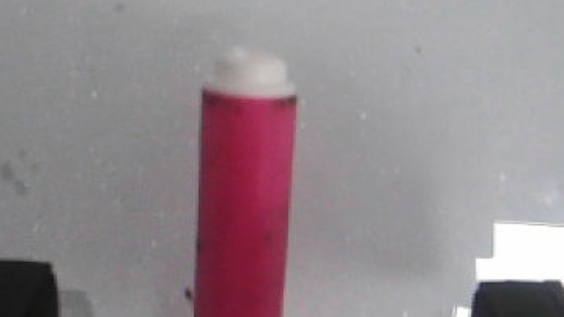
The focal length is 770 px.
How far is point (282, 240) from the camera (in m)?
0.14
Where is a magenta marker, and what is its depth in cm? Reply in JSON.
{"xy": [249, 103], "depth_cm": 12.7}
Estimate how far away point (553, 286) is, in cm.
10.6
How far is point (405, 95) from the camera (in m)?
0.14
